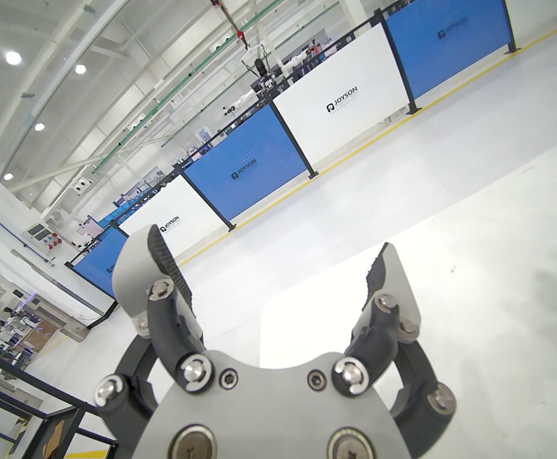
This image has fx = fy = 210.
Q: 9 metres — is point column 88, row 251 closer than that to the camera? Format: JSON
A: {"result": true}
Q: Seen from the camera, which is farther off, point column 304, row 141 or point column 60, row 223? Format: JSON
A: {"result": "point column 60, row 223"}
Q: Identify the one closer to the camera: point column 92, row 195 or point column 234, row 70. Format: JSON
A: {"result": "point column 234, row 70"}
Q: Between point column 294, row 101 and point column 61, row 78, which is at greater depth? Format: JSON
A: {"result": "point column 61, row 78"}
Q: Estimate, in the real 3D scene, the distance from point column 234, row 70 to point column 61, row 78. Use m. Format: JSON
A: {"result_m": 3.32}
